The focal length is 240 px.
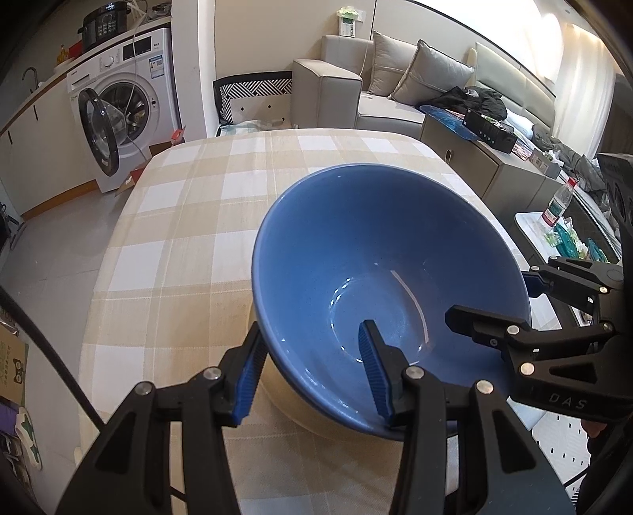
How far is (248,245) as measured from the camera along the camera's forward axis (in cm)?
29.3

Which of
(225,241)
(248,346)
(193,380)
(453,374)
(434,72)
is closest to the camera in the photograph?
(193,380)

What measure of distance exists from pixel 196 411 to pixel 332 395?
0.049 meters

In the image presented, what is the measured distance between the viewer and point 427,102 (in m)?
1.091

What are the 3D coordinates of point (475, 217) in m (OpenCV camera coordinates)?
(0.124, -0.035, 0.155)

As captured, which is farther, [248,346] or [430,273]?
[430,273]

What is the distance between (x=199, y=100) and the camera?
2.920 feet

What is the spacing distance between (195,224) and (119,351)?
0.198 meters

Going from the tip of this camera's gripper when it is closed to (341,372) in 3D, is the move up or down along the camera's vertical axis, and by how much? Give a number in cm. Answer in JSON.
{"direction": "down", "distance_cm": 3.7}

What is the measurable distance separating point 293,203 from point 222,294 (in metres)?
0.155

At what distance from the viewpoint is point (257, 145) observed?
46.1cm

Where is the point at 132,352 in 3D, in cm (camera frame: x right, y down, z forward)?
(-19.4, 9.5, 19.1)

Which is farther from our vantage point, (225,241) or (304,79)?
(304,79)

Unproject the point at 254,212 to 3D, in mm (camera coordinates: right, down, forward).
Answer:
(-85, -71, 330)

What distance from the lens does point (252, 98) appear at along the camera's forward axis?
1364 mm

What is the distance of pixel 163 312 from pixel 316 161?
0.366 metres

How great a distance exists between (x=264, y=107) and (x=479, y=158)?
1453 millimetres

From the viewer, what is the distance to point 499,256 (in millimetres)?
140

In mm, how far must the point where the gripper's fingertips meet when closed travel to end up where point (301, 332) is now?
15

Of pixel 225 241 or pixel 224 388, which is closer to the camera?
pixel 224 388

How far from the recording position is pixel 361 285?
19.4 centimetres

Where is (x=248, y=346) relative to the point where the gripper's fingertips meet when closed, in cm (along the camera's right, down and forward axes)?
(-2.8, 0.0, -3.5)

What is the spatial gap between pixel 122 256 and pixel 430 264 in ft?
1.238

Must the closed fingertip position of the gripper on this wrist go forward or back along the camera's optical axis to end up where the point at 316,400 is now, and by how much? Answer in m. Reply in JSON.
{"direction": "back", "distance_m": 0.054}

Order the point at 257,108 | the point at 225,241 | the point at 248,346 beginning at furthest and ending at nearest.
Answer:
the point at 257,108 > the point at 225,241 > the point at 248,346

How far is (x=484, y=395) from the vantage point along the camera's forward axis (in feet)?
0.193

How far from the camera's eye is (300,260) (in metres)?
0.153
